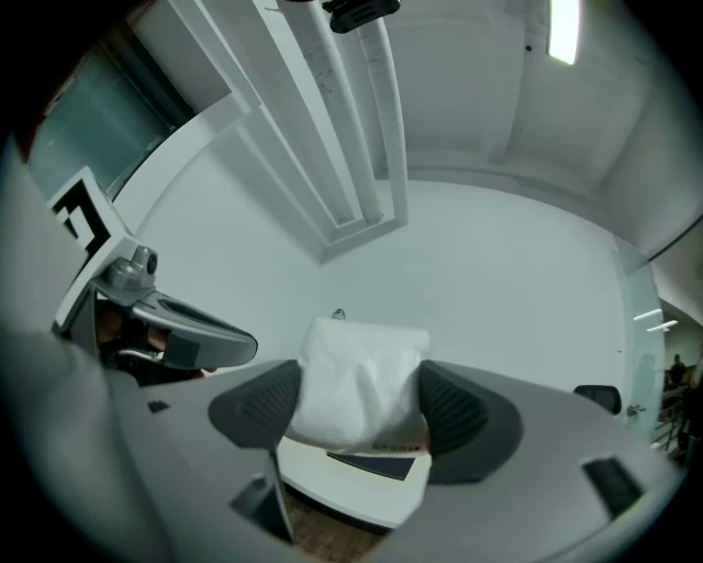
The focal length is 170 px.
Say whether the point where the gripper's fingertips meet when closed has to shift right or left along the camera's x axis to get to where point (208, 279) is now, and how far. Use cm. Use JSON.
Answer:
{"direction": "left", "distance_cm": 54.6}

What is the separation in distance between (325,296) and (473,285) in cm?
88.4

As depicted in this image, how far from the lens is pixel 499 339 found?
2.149 ft

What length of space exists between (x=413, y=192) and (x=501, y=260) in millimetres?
818

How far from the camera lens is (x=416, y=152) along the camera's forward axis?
1.656m

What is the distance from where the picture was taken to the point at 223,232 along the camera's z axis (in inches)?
21.45

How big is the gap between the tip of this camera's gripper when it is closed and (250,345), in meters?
0.087

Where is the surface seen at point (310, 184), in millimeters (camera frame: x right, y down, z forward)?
(-269, -597, 935)

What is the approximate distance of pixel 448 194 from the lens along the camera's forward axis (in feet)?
3.633

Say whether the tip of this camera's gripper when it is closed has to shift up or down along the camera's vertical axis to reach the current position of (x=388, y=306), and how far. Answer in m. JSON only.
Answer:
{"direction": "down", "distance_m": 0.093}

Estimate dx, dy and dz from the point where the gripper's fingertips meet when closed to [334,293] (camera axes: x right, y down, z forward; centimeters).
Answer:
(-11.3, 3.0, 93.8)

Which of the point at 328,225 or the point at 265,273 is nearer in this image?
the point at 265,273

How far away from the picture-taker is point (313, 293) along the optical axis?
1.091 meters

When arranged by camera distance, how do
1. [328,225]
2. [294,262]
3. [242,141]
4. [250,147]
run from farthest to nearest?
1. [328,225]
2. [294,262]
3. [250,147]
4. [242,141]

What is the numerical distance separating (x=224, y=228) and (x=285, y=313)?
0.565m

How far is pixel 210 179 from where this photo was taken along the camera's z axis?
44.3 centimetres

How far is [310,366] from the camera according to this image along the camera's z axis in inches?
3.65

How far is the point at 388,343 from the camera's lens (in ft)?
0.323

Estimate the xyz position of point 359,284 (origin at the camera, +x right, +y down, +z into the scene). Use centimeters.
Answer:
(3.9, 2.6, 101.7)

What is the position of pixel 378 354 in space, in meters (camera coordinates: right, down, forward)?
(0.015, 0.045, 0.094)

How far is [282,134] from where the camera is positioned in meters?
0.664

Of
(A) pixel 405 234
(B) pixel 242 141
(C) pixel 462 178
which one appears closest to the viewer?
(B) pixel 242 141

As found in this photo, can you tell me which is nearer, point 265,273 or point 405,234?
point 265,273

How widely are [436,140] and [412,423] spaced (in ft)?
8.035

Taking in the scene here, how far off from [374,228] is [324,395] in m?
1.185
